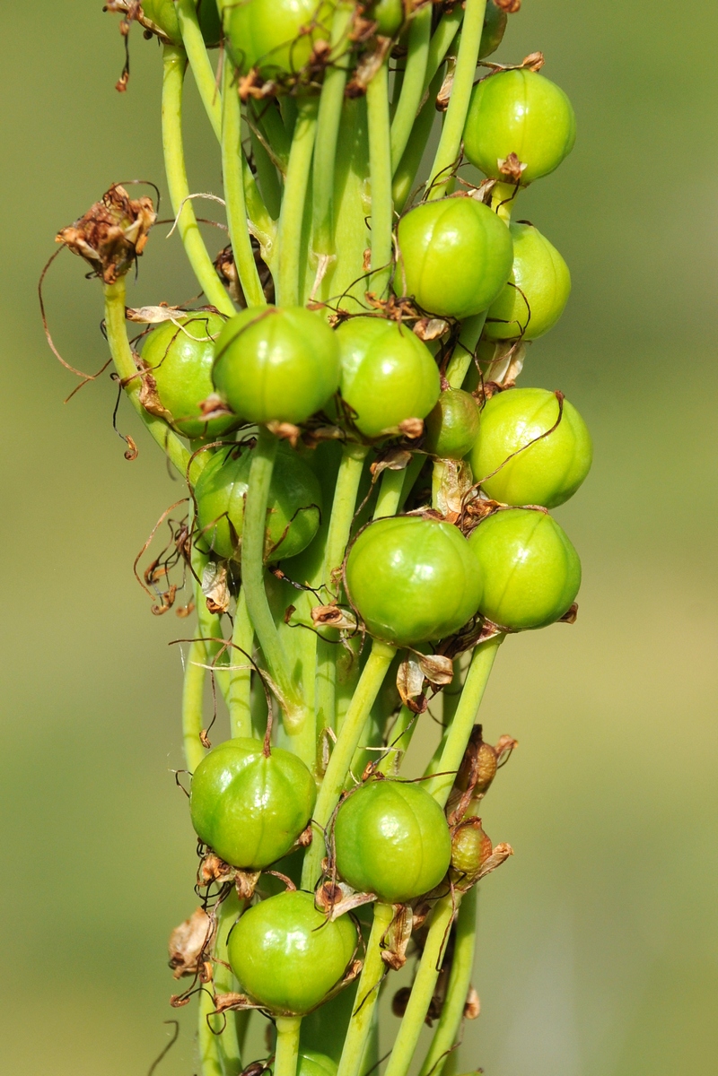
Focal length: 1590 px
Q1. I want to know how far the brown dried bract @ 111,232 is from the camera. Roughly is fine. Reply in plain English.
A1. The camera is 118 millimeters from the brown dried bract @ 111,232.

